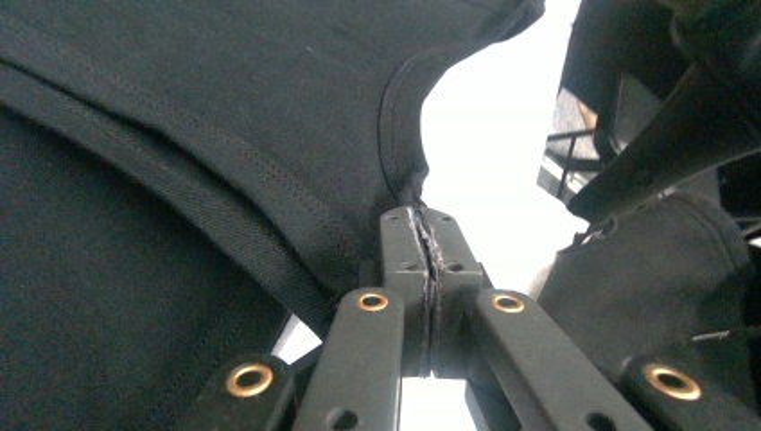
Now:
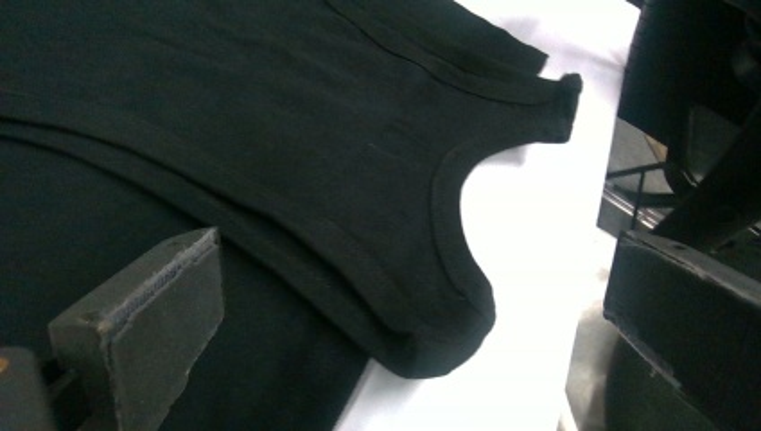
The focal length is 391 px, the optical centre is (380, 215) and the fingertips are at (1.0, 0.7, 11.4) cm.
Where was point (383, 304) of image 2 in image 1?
[310, 235]
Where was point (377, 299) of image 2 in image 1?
[303, 230]
